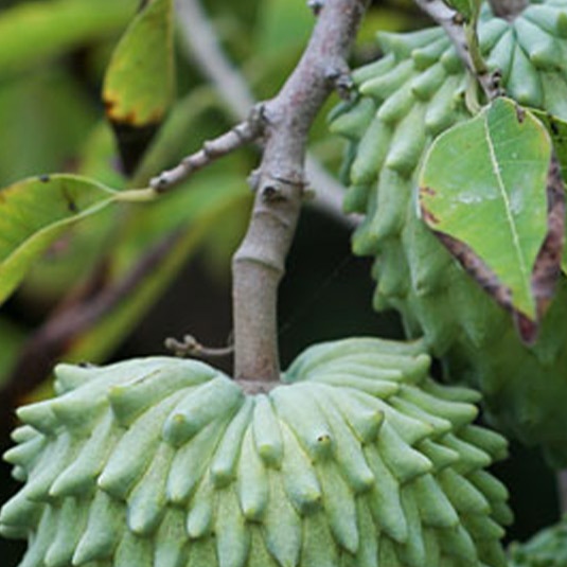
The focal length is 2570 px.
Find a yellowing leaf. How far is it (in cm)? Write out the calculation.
Location: (498, 207)
Edge pixels: (477, 116), (532, 340)
Span in pixels = √((532 - 477)² + (340 - 116)²) = 231 px
Actual span ≈ 4.2 cm
Depth = focal length · actual span / span in pixels = 2570 · 4.2 / 231 = 46.7 cm
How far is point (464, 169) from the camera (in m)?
0.477
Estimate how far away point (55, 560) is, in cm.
52.0
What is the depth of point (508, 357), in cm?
54.8
